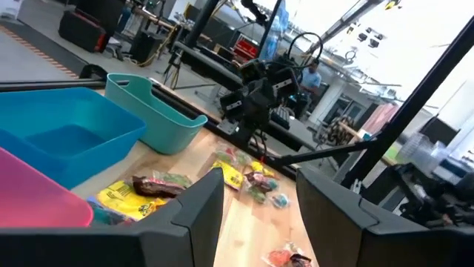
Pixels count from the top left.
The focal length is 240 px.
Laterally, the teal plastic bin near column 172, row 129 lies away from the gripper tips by 13.5 cm to the left.
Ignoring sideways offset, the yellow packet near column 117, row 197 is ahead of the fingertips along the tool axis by 16.3 cm.
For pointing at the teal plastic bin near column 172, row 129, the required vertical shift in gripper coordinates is down.
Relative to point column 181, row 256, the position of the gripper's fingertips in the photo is higher.
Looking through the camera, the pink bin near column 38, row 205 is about 20.8 cm away.
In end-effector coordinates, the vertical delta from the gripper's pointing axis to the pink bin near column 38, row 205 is 7.3 cm down.
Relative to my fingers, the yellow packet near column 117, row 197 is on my left.
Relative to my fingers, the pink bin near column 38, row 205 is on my left.
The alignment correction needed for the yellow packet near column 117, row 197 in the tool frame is 16.7 cm to the left and 12.3 cm down.
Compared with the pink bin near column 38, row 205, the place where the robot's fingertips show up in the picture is higher.
